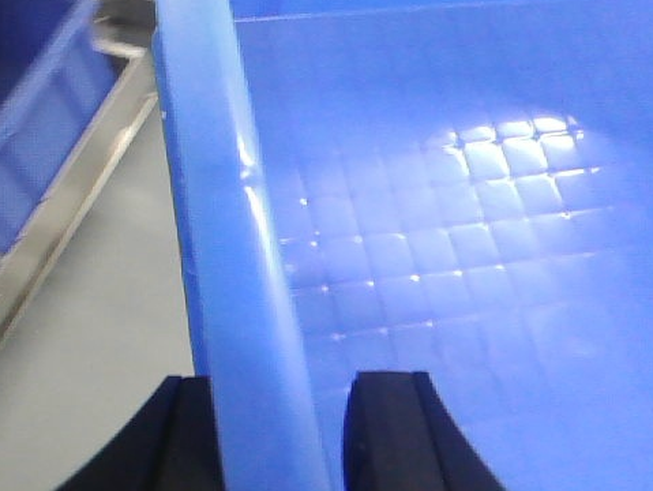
Operator: Which lies at the greater depth: pixel x=404, y=119 or pixel x=176, y=476?
Robot: Pixel x=404, y=119.
Operator: Let me know the depth of pixel x=622, y=120.
Robot: Roughly 348 millimetres.
Operator: Camera distance of pixel x=221, y=344?
Robot: Roughly 105 millimetres.
